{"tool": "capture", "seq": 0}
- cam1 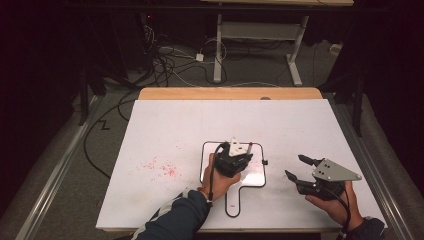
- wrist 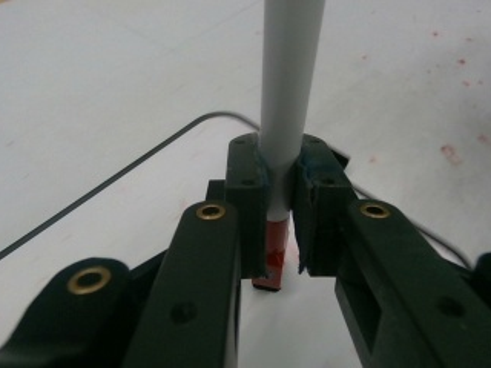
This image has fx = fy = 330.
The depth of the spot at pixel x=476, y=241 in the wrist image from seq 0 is 15.0 centimetres.
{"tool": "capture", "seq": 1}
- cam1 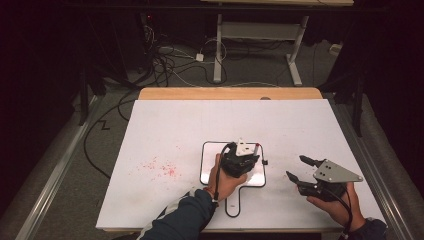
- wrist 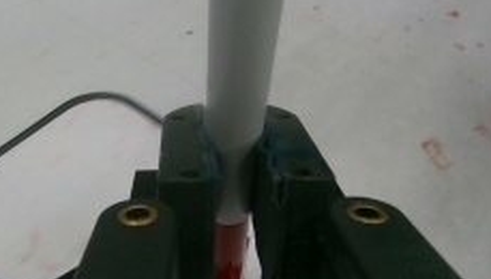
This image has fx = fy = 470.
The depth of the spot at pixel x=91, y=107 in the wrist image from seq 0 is 20.0 centimetres.
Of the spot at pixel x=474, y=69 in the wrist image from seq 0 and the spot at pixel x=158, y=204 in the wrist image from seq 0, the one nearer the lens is the spot at pixel x=158, y=204 in the wrist image from seq 0.
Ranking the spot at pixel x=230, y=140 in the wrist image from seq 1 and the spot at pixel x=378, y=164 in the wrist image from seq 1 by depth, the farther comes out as the spot at pixel x=378, y=164 in the wrist image from seq 1.
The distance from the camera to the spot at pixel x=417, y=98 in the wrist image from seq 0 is 21.3 centimetres.
